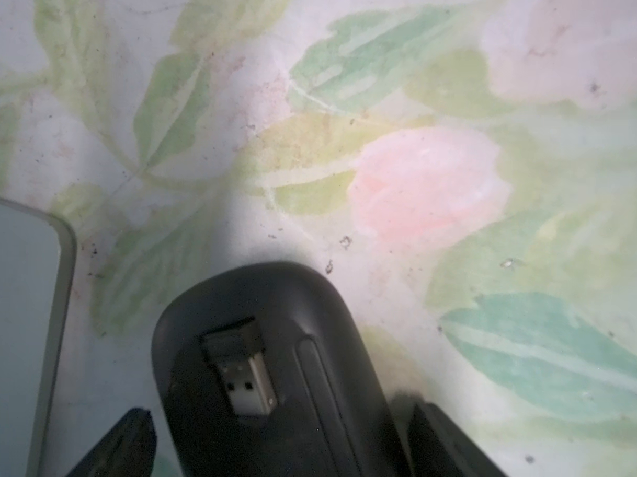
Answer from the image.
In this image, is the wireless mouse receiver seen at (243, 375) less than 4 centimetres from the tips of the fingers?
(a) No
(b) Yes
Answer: b
